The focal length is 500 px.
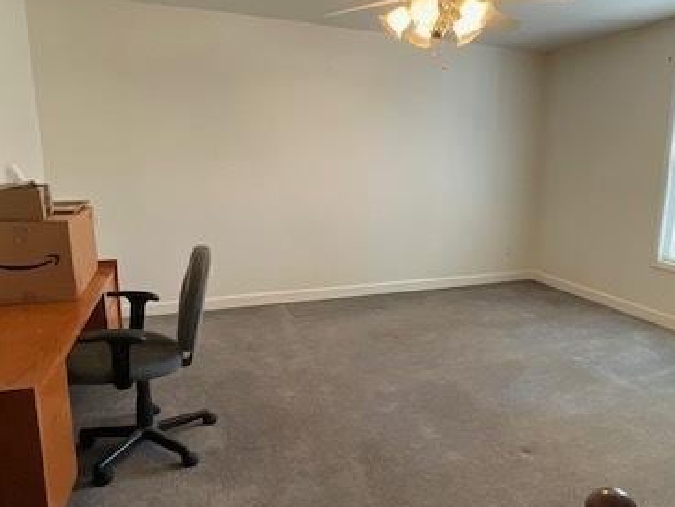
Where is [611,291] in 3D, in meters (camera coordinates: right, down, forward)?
(2.68, 0.36, 4.57)

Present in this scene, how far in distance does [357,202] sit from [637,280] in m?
2.68

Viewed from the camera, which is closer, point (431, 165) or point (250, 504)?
point (250, 504)

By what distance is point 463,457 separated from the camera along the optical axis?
7.61ft

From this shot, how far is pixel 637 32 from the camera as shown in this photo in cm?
408

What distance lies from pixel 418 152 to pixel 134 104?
2561 millimetres

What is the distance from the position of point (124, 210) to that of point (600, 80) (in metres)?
4.44

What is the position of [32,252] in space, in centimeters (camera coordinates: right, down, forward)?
(-137, -1, 241)

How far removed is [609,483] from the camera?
2.10m

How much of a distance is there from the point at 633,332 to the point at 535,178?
2135mm

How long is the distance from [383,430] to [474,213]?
10.7 feet

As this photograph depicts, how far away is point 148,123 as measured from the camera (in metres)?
4.13

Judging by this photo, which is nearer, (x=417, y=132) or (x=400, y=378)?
(x=400, y=378)

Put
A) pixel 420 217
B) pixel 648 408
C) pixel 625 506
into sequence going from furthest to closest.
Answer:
1. pixel 420 217
2. pixel 648 408
3. pixel 625 506

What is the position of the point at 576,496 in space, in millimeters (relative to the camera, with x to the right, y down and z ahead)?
(1024, 1032, 2026)

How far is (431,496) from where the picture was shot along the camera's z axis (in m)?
2.07

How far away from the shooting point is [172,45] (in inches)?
160

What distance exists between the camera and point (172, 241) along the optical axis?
14.3 feet

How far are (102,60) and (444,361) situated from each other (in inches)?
134

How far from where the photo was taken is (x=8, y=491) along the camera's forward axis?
1.47 meters

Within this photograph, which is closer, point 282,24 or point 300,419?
point 300,419

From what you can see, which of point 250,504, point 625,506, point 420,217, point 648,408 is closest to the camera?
point 625,506

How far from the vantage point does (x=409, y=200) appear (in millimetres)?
4976
